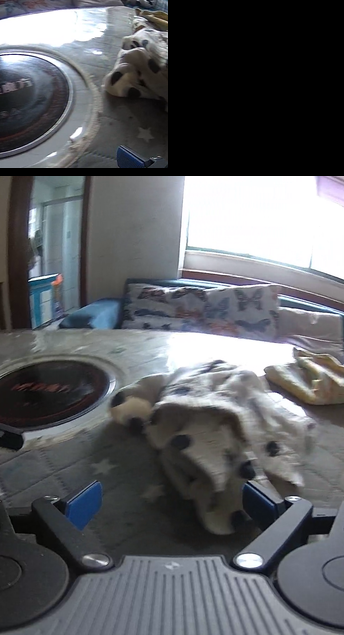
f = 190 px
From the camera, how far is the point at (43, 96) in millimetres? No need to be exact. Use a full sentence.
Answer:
The z-distance from the camera to the point at (43, 96) is 276 mm.
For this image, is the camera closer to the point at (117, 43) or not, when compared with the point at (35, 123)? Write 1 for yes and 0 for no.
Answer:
0
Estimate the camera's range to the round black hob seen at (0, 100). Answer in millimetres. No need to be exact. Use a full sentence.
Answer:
From the viewpoint of this photo, the round black hob seen at (0, 100) is 259 mm away.
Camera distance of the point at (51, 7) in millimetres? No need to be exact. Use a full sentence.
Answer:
The point at (51, 7) sits 1754 mm from the camera.
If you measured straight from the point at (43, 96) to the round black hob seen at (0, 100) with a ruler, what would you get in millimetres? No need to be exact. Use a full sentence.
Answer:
The vector from the point at (43, 96) to the round black hob seen at (0, 100) has a length of 65 mm.
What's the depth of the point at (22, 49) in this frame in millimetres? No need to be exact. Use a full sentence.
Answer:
The photo places the point at (22, 49) at a depth of 385 mm.
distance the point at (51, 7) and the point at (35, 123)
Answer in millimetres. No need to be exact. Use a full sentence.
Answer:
Going straight from the point at (51, 7) to the point at (35, 123) covers 1746 mm.
